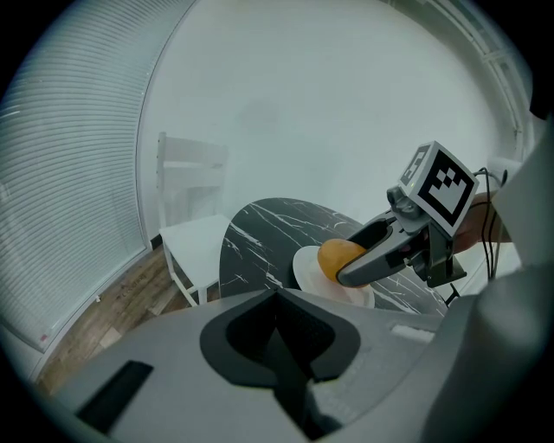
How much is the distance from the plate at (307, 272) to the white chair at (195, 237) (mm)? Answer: 595
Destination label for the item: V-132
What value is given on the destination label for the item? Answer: V-132
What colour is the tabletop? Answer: The tabletop is black with white, marble-like veins.
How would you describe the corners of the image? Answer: Dark, with heavy vignetting.
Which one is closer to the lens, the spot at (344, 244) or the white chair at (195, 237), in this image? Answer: spot at (344, 244)
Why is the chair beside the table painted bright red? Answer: The chair beside the table is not red; it is white.
